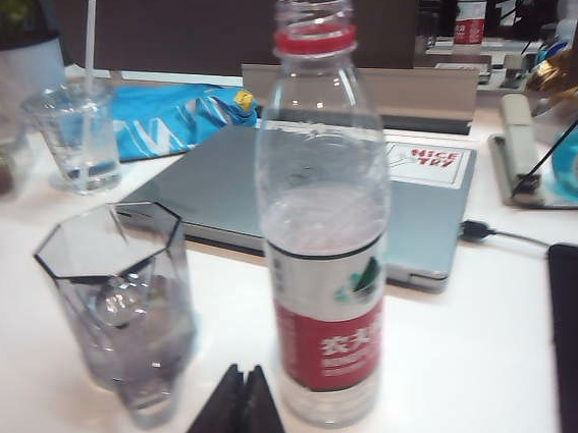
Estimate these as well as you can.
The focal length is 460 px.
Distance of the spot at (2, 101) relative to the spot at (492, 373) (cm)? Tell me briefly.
Approximately 76.2 centimetres.
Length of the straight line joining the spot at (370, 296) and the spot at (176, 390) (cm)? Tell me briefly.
15.4 centimetres or so.
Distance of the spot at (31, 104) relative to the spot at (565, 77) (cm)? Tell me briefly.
Just about 66.3 centimetres.
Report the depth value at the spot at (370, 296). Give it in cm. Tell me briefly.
22.9 centimetres.
